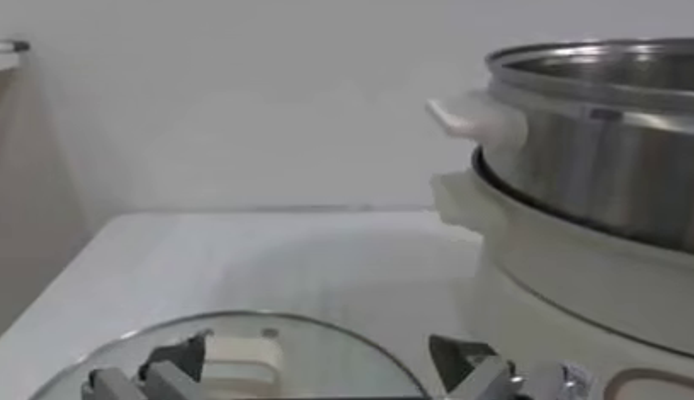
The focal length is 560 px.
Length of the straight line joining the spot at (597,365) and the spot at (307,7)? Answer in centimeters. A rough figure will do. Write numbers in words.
Forty-eight centimetres.

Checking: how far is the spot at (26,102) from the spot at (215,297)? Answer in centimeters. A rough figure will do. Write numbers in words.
Thirty-eight centimetres.

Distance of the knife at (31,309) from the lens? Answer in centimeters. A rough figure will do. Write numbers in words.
No knife visible.

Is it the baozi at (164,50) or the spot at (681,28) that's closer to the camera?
Baozi not found.

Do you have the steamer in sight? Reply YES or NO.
YES.

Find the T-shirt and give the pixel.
Not in the image.

